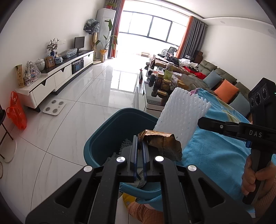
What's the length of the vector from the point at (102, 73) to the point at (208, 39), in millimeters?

3434

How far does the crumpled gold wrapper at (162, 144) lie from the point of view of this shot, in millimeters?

106

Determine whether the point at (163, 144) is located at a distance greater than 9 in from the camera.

no

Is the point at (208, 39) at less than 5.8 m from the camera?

yes

